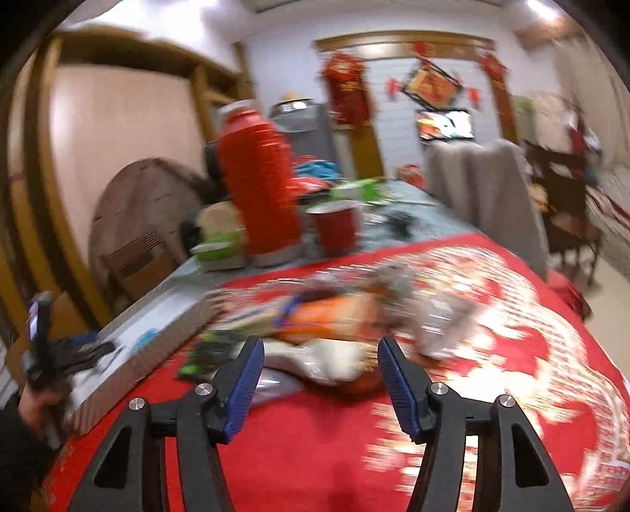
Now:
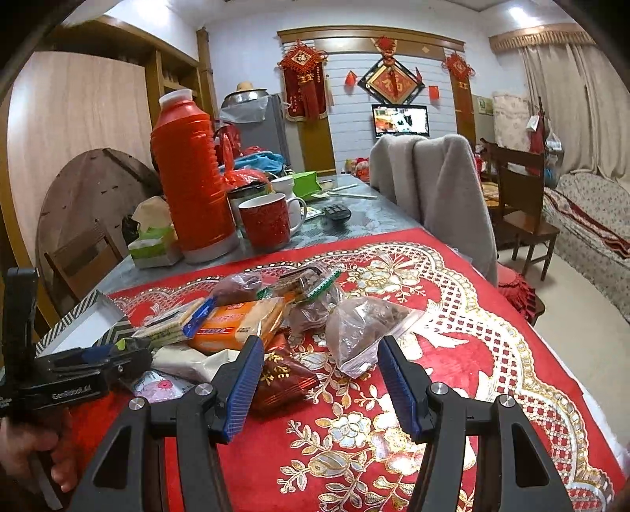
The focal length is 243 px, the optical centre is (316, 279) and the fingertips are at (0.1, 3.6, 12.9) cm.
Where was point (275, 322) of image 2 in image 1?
[366, 315]
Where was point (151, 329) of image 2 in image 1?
[235, 324]
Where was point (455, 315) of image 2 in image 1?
[516, 310]
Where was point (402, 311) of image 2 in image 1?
[472, 306]
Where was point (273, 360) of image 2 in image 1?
[364, 348]
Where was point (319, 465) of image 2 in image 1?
[402, 442]
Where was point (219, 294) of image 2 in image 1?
[303, 291]
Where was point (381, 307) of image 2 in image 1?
[455, 302]
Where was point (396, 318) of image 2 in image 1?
[467, 312]
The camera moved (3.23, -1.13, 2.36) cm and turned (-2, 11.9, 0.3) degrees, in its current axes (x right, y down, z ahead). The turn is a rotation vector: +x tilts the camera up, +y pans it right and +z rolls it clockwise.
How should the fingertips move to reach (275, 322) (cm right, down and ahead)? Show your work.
Same point in image 1: (366, 315)
Lens distortion: small
With the camera's turn undone = (366, 315) rotated by (2, -11.9, -0.3) degrees = (315, 306)
Parallax in x = 315 − 275 = 40 px
Pixels from centre = 315 − 316 = -1 px
Depth = (focal length × move right − pixels from centre × move ahead) ÷ parallax = (243 × 3.23 − (-1) × 2.36) ÷ 40 = (784.89 − (-2.36)) ÷ 40 = 787.25 ÷ 40 = 19.7 cm
Right of the camera = (x − centre x) × depth ÷ focal length = (275 − 316) × 19.7 ÷ 243 = -3.3 cm
Down from the camera = (y − centre y) × depth ÷ focal length = (322 − 279) × 19.7 ÷ 243 = 3.5 cm
From the fingertips = (right, down, depth) − fingertips = (-3.3, 3.5, 19.7) − (0.1, 3.6, 12.9) = (-3.4, -0.1, 6.8) cm
Between the fingers? no
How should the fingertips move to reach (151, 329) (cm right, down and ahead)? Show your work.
Same point in image 1: (235, 324)
Lens distortion: too large to triangulate
Estimated depth ≈ 21.1 cm
Right of the camera ≈ -17.5 cm
Down from the camera ≈ 5.2 cm
From the fingertips = (right, down, depth) − fingertips = (-17.5, 5.2, 21.1) − (0.1, 3.6, 12.9) = (-17.6, 1.6, 8.2) cm
Between the fingers? no
